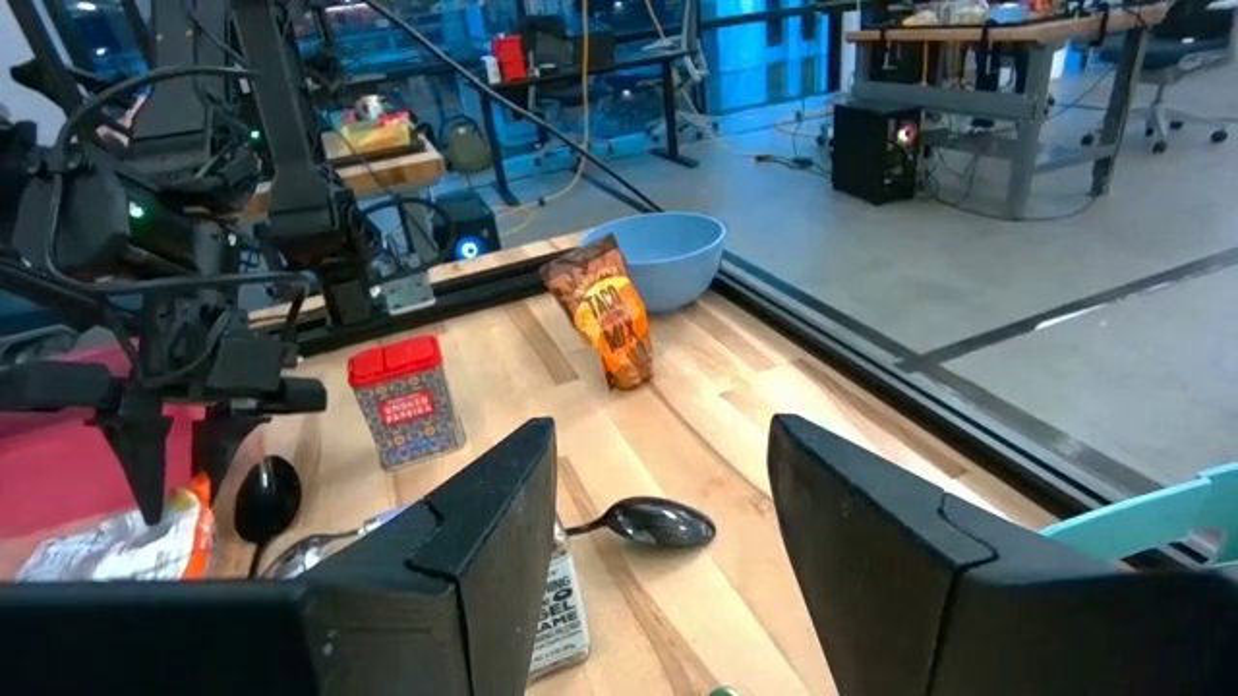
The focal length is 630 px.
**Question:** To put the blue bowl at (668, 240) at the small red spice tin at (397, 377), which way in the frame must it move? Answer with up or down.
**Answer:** down

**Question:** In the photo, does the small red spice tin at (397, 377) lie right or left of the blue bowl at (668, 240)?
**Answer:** left

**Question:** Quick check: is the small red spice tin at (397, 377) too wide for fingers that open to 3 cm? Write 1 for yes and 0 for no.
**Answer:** 1

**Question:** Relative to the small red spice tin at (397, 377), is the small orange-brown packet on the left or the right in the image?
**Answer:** right

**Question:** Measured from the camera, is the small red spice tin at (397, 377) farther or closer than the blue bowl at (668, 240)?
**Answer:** closer

